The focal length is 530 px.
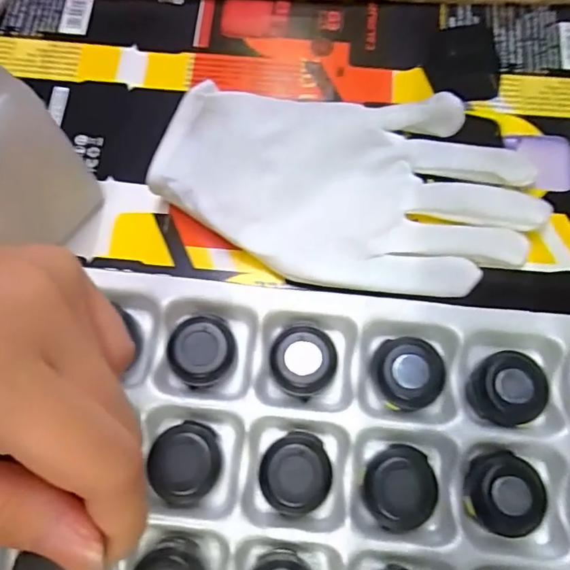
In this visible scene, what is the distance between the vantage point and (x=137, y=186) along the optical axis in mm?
258

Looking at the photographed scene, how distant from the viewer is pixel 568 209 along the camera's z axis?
24.9 cm

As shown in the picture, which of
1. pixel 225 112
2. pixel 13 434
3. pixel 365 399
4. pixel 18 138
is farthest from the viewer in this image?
pixel 225 112

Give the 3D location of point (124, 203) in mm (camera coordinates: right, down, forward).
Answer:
(-79, -40, 257)

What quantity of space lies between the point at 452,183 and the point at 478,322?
71mm

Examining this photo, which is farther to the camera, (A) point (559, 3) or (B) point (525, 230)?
(A) point (559, 3)

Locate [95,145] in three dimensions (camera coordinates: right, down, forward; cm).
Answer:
(-9.5, -7.0, 26.5)

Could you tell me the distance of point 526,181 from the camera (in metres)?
0.25

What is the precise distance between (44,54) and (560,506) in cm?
32.4

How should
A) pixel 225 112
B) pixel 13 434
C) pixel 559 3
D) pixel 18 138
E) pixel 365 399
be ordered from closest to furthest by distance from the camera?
pixel 13 434
pixel 18 138
pixel 365 399
pixel 225 112
pixel 559 3

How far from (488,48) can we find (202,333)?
21.4 cm

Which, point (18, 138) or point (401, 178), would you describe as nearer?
point (18, 138)

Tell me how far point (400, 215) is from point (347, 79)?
0.279 ft

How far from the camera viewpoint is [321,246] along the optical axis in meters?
0.24

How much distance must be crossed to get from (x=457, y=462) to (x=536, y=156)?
0.494 ft

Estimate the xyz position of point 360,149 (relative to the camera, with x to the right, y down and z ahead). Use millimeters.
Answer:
(36, -65, 253)

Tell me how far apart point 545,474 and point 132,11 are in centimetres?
31.0

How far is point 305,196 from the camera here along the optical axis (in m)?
0.24

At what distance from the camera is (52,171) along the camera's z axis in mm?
216

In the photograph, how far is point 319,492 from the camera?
199 mm

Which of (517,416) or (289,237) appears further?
(289,237)

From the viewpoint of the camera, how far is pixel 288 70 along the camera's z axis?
279 mm

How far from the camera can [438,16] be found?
289 millimetres
